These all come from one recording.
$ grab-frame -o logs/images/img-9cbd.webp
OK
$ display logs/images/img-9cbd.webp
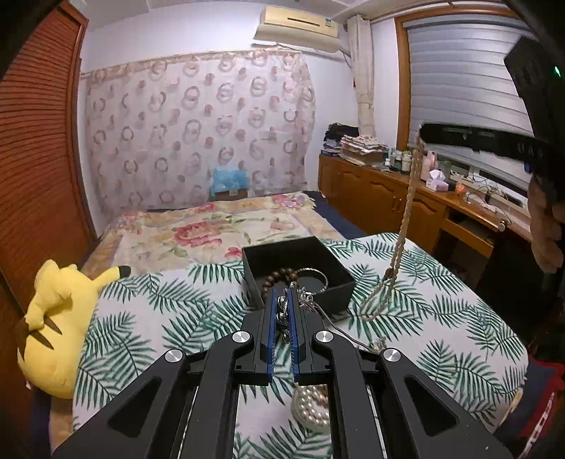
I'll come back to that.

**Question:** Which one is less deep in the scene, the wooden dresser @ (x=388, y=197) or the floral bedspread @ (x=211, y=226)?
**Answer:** floral bedspread

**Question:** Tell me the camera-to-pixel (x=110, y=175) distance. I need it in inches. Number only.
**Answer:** 59.8

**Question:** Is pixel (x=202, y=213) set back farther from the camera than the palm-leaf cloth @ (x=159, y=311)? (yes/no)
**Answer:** yes

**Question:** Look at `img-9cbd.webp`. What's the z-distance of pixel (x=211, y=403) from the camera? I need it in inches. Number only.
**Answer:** 1.8

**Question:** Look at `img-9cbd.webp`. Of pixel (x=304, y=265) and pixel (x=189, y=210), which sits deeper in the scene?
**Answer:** pixel (x=189, y=210)

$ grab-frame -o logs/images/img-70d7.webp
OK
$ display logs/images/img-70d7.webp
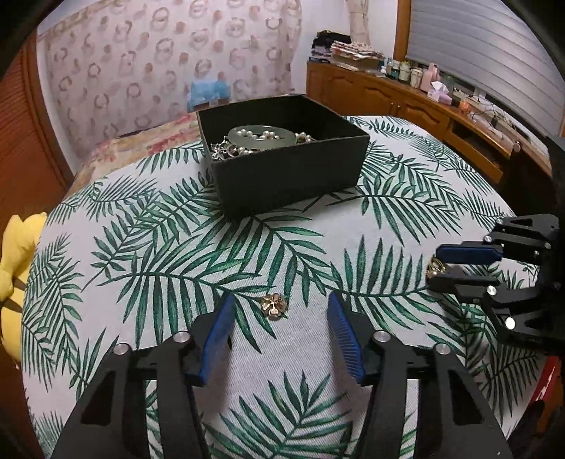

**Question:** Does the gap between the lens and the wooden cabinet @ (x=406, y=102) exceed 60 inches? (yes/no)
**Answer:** no

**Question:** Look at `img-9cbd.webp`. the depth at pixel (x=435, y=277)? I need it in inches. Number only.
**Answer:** 14.0

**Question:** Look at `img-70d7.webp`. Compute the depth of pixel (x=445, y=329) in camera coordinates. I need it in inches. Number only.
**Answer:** 4.5

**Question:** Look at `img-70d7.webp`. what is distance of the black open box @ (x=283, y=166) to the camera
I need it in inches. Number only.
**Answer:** 5.7

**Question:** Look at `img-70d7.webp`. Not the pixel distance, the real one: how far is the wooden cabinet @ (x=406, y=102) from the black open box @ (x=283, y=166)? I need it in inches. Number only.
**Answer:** 54.6

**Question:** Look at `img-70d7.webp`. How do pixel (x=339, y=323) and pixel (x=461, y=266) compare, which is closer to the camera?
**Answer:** pixel (x=339, y=323)

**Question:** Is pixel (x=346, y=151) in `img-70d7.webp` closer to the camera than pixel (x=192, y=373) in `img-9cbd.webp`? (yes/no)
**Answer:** no

